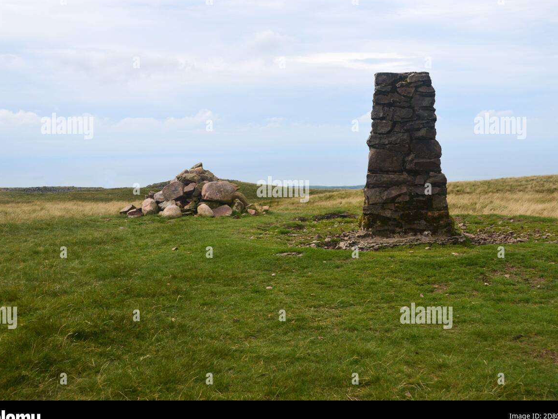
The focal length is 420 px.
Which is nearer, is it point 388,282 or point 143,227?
point 388,282

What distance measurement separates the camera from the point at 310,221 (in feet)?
80.6

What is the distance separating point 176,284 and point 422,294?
6749 mm

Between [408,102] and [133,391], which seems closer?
[133,391]

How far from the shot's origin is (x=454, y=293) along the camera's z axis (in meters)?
11.3

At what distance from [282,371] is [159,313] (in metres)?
3.88

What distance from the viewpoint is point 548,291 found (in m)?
11.3

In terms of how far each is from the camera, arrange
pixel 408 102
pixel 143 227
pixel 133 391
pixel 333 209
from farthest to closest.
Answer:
pixel 333 209
pixel 143 227
pixel 408 102
pixel 133 391

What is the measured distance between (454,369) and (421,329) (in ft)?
5.87

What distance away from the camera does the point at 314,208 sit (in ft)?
105

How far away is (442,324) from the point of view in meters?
9.37

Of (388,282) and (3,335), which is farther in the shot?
(388,282)

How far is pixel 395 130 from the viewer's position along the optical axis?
1763 cm

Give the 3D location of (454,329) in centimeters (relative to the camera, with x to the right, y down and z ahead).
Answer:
(377, 258, 905)

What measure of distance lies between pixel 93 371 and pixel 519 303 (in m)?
9.82

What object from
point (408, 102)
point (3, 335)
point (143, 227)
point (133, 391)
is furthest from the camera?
point (143, 227)

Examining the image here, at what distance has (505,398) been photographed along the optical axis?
20.8 feet

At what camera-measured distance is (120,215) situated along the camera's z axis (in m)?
25.9

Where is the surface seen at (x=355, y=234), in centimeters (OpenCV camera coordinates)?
(335, 109, 1860)

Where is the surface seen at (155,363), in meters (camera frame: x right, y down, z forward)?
(-2.19, 2.73, 7.48)

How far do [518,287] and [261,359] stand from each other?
7.93 meters

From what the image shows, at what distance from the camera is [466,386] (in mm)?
6681

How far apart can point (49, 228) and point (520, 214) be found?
23.6 m
